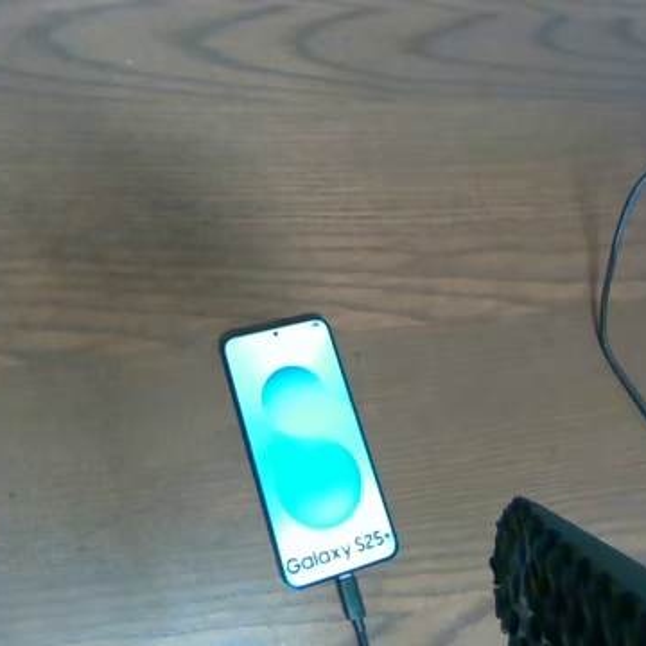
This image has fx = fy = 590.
the phone at (313,465) lateral side vs the fingertips:
right
remaining TCP advance to the phone at (313,465):
216 mm
